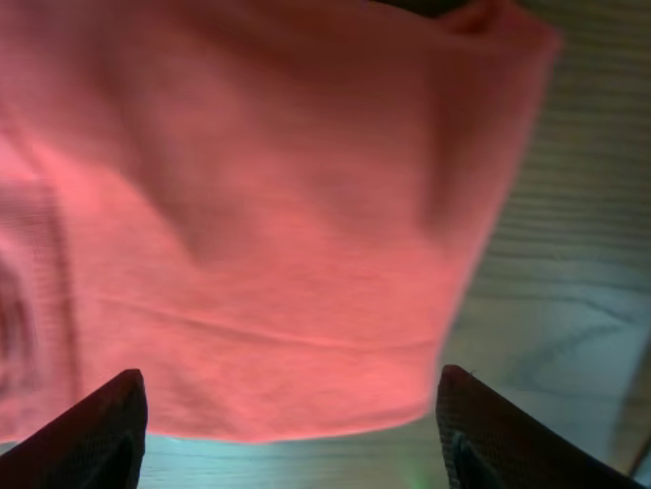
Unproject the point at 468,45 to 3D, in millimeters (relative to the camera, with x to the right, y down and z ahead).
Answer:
(35, -49, 110)

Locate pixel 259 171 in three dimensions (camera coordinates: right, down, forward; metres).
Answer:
(-0.017, -0.018, 0.110)

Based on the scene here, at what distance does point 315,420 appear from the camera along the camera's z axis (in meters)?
0.147

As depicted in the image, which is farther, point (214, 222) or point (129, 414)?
point (214, 222)

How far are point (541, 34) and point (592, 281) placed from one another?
12.3cm

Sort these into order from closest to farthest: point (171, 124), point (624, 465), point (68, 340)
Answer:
point (171, 124) < point (68, 340) < point (624, 465)

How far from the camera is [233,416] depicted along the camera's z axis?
14.1cm

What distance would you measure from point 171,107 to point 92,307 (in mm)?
65

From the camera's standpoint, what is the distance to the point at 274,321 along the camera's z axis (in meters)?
0.128

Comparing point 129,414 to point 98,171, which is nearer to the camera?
point 129,414

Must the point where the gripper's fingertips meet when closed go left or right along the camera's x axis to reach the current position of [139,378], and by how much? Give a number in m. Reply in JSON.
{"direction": "left", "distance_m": 0.031}

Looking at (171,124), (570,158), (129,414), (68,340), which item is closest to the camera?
(129,414)

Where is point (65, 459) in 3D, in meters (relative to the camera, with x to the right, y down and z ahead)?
(-0.037, 0.031, 0.059)

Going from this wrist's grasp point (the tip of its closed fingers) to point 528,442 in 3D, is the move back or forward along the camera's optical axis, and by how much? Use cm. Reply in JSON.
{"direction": "back", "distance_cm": 2.9}

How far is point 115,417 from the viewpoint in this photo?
7.6 centimetres

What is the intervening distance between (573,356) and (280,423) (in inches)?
6.02

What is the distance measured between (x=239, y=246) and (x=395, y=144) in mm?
49

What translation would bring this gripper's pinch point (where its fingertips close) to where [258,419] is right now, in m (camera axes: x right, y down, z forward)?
(-0.014, 0.023, 0.048)

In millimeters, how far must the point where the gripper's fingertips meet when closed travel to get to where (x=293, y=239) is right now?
43

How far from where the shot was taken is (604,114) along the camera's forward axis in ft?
0.513

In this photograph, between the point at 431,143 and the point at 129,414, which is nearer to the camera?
the point at 129,414

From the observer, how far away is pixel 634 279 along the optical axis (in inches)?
7.90

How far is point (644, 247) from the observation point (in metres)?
0.192

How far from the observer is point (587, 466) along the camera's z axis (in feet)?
0.196

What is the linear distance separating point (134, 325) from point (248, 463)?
124mm

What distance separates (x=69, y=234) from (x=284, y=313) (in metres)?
0.064

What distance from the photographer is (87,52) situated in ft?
0.313
